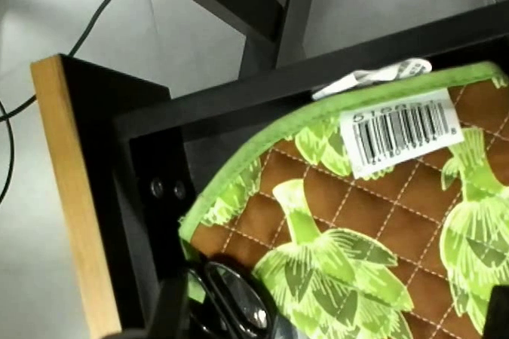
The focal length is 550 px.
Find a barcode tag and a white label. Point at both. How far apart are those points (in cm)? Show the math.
Barcode tag: pixel (397, 129), depth ≈ 24.2 cm
White label: pixel (410, 67), depth ≈ 24.0 cm
Gap in the image plane ≈ 2.7 cm
Depth gap = 24.2 - 24.0 = 0.2 cm
Total distance = sqrt(gap in the image plane^2 + depth gap^2) = sqrt(2.7^2 + 0.2^2) = 2.7 cm
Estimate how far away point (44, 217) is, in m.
1.254
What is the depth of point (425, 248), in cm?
25.7
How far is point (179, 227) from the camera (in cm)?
31.4
